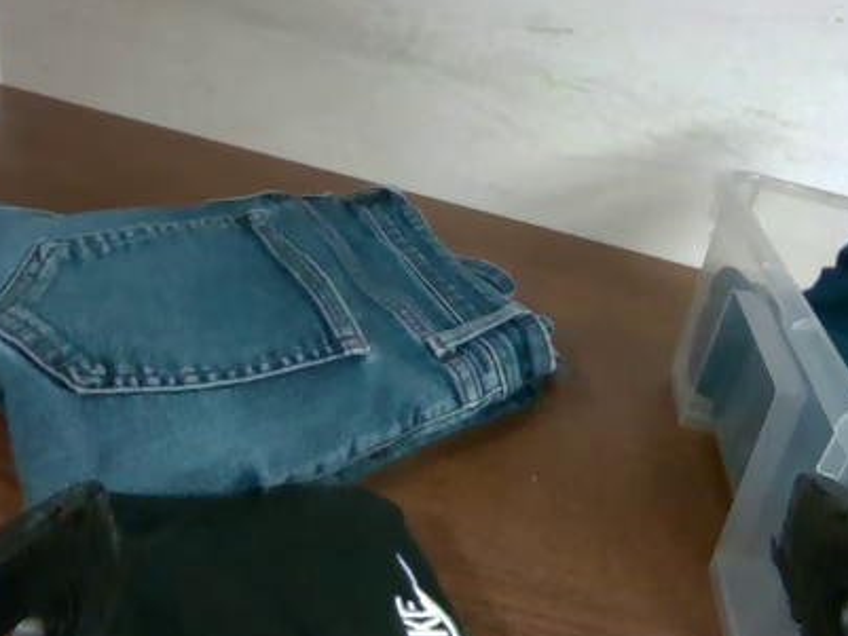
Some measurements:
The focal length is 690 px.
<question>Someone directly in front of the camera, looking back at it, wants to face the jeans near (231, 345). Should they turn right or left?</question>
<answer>right</answer>
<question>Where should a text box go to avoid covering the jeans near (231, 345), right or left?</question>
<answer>right</answer>
